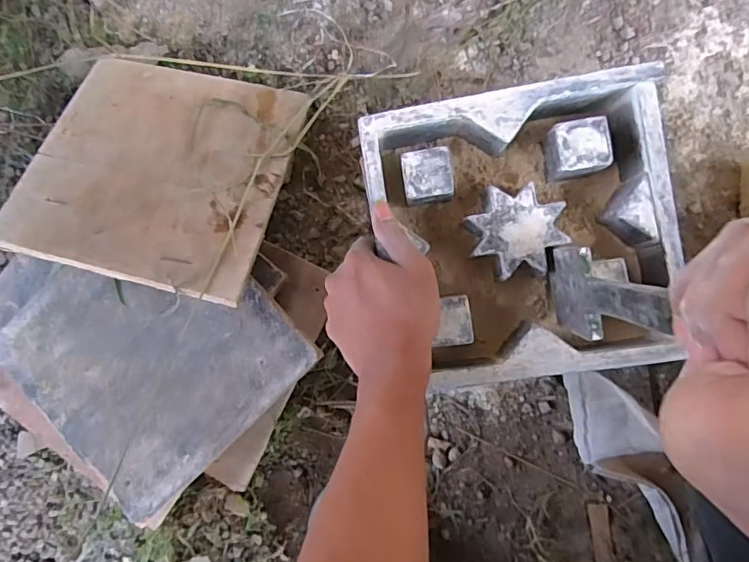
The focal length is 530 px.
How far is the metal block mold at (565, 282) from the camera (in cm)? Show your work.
Endpoints: (365, 198), (668, 158)
Actual span ≈ 25.5 cm
Span in the image = √((668 − 365)² + (198 − 158)²) = 306 px
Distance = focal length × actual span / span in the image = 530 × 25.5 / 306 = 44.2 cm
